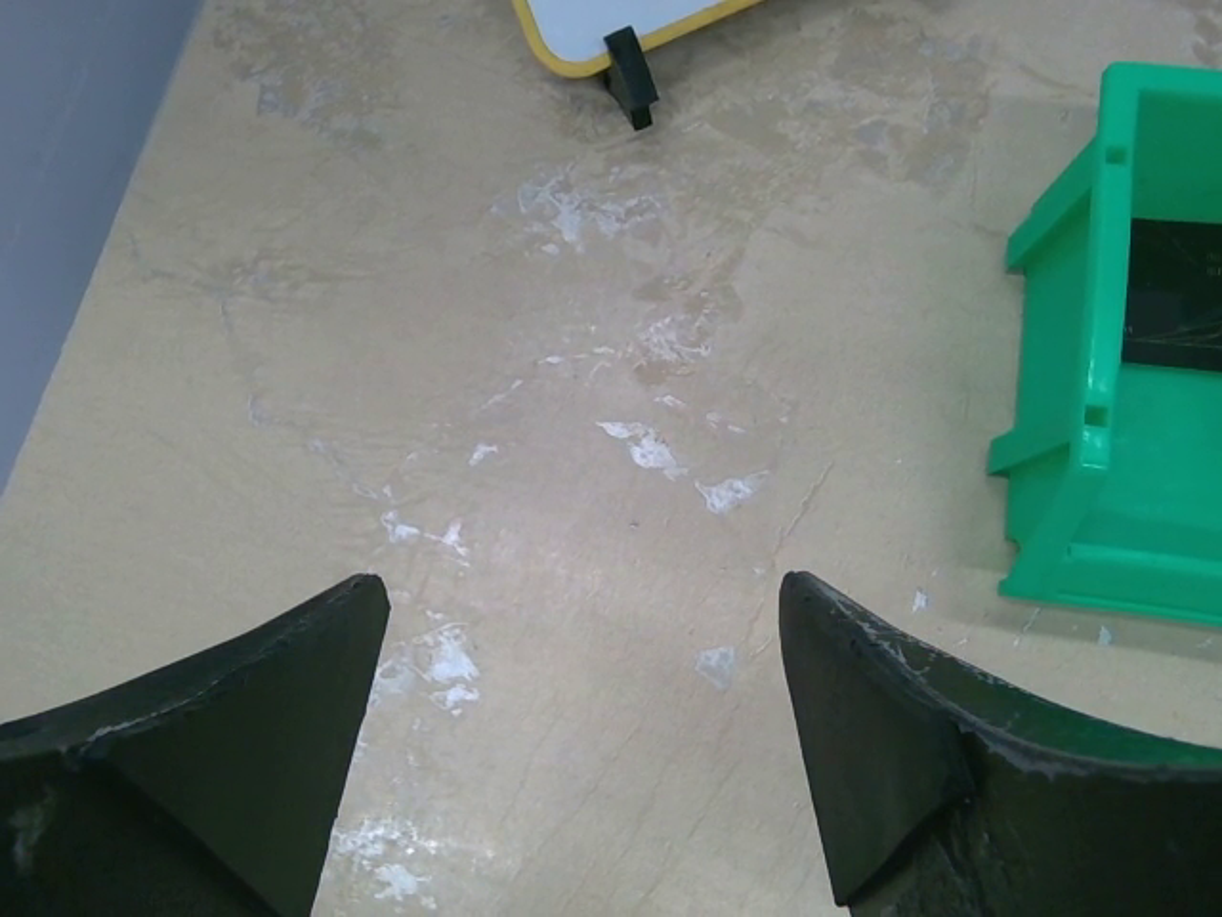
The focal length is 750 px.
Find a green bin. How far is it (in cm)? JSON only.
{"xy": [1135, 419], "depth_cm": 30.0}
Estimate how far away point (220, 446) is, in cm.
33.7
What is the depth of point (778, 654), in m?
0.298
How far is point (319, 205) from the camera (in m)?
0.356
